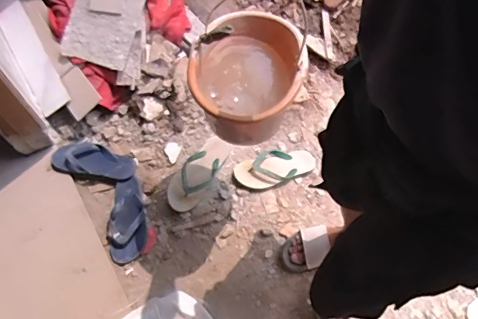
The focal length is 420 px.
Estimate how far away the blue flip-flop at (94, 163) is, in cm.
130.0
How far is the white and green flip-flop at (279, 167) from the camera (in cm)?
131.6
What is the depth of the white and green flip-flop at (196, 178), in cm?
128.3
